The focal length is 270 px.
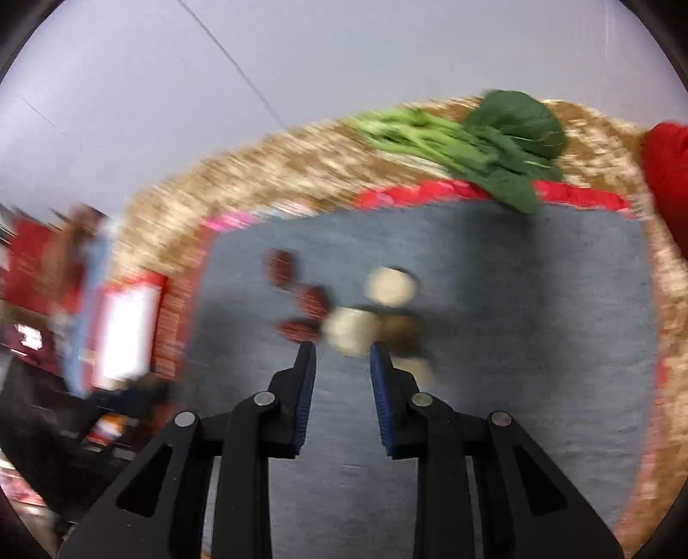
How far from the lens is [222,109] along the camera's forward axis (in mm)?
250

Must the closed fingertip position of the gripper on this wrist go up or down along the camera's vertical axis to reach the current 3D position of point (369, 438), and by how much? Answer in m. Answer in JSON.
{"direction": "down", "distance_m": 0.062}

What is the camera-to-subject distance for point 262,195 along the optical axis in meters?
0.24

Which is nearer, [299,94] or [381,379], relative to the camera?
[381,379]

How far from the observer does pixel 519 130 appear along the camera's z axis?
12.5 centimetres

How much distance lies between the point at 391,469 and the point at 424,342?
8.6 cm

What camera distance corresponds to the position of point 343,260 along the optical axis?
0.19m

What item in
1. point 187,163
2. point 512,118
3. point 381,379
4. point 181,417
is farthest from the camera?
point 187,163

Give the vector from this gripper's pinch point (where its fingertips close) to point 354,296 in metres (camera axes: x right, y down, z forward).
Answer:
(0.008, -0.029, 0.051)

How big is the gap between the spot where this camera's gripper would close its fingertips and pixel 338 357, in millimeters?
48

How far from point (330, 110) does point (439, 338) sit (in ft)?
0.84

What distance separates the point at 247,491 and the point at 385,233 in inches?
6.69

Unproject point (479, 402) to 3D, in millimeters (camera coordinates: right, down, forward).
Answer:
(84, 71, 134)

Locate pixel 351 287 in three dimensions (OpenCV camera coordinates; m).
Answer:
(0.007, 0.002, 0.182)

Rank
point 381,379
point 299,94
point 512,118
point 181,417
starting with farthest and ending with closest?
point 299,94, point 512,118, point 381,379, point 181,417

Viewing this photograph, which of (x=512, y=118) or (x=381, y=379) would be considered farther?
(x=512, y=118)

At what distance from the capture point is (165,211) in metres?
0.32

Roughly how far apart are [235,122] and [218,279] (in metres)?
0.21

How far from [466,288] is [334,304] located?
0.09m

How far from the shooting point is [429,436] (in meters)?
0.06

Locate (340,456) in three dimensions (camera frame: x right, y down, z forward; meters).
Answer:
(0.000, 0.114, 0.150)

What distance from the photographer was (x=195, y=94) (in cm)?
22.2

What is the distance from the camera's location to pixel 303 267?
0.655ft

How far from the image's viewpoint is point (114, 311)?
0.32 m

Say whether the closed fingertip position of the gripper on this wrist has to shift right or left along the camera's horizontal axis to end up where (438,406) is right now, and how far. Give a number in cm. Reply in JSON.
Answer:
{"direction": "right", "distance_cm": 3.0}

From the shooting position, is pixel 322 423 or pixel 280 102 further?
pixel 280 102

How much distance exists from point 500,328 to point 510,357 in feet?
0.07
